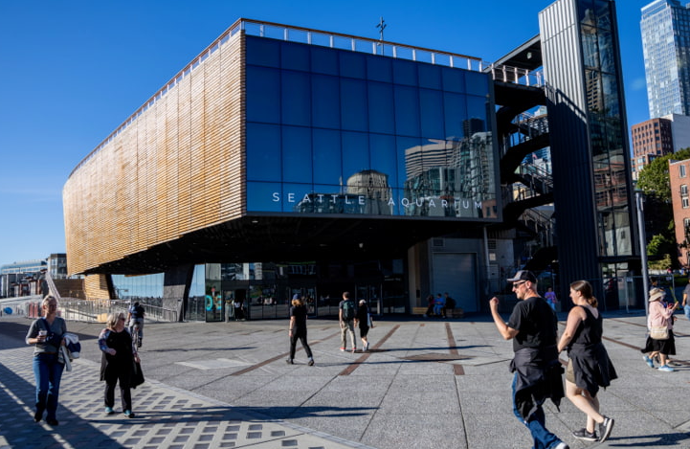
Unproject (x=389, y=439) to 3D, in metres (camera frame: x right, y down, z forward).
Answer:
(0.51, 2.50, 5.94)

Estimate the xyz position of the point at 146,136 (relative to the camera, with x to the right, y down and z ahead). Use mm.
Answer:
(-11705, -5202, 30607)

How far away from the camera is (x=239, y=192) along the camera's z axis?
2144 centimetres

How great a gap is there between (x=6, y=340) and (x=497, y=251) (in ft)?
92.3

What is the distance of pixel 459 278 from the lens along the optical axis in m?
33.1

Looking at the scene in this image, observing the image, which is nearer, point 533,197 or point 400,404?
point 400,404

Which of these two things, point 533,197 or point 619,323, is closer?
point 619,323

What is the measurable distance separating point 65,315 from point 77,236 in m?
6.87

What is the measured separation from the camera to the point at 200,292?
33094 mm

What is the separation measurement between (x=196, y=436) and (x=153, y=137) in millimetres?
26179

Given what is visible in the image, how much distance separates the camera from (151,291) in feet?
140

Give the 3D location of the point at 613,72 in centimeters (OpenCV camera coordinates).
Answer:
(1661, -940, 3163)

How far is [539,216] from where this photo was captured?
37.8m

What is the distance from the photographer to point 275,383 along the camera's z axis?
9.65 meters

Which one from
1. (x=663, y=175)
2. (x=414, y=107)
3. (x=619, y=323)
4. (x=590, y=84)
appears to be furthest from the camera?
(x=663, y=175)

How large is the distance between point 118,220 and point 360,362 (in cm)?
2832

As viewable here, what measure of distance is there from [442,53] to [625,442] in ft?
79.7

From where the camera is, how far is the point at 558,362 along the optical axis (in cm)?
515

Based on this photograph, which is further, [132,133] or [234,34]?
[132,133]

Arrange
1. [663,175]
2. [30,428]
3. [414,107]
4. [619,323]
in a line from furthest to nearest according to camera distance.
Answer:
[663,175] > [414,107] > [619,323] > [30,428]

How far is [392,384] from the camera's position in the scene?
9.18m

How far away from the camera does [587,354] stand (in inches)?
214

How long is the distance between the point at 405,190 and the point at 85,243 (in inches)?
1225
